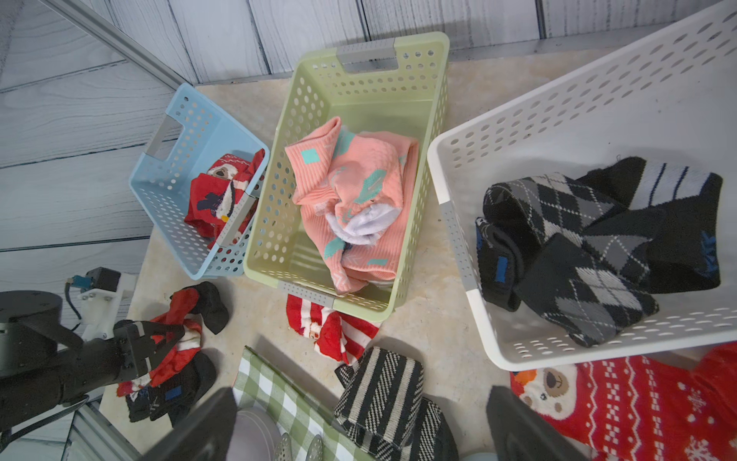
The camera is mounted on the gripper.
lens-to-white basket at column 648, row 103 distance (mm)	259
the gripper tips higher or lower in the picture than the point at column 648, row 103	lower
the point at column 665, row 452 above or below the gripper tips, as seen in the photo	below
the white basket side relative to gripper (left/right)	right
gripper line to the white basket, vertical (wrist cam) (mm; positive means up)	91
